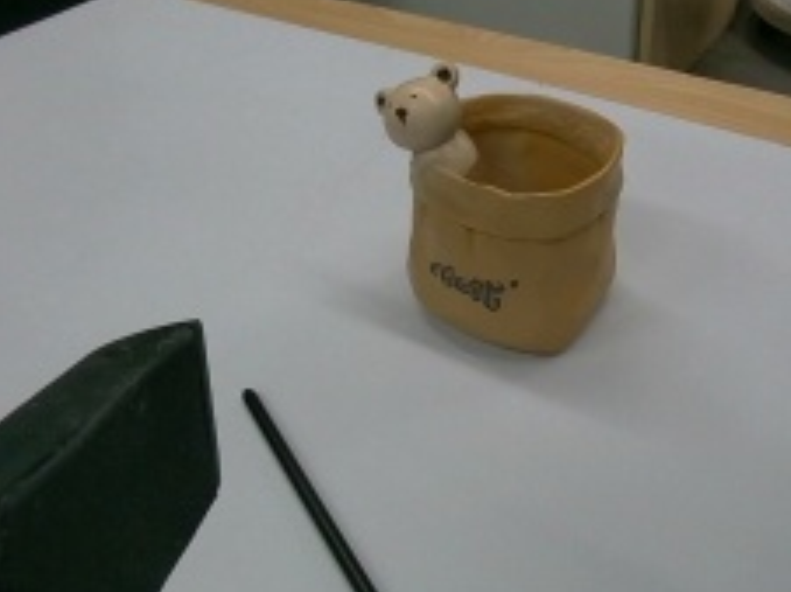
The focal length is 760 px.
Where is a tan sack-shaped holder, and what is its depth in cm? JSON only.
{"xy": [516, 222], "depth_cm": 25.7}
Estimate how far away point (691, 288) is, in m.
0.33
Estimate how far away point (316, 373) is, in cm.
29.9
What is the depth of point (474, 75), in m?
0.49
